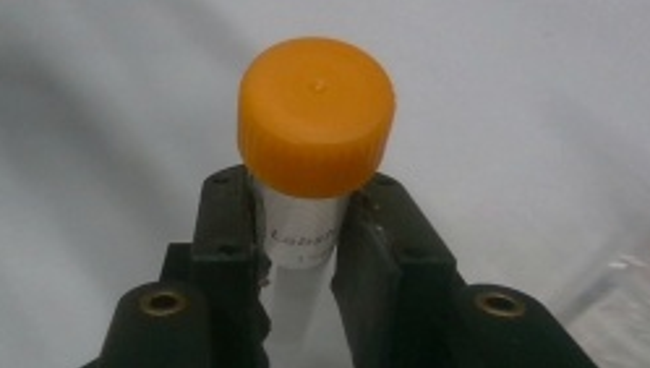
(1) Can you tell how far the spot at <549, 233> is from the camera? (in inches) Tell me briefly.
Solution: 9.5 inches, roughly.
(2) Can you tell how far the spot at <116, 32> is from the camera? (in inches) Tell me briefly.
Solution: 11.0 inches, roughly.
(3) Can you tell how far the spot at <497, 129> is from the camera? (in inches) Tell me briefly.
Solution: 10.6 inches, roughly.
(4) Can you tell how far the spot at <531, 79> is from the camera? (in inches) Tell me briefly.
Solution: 11.5 inches, roughly.
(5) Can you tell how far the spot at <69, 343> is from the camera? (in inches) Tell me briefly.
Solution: 7.4 inches, roughly.
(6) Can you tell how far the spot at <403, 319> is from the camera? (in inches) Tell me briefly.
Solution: 3.1 inches, roughly.
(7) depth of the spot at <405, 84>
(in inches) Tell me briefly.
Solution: Somewhere near 11.0 inches.
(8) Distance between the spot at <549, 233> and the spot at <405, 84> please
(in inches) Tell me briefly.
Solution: Roughly 3.7 inches in a straight line.
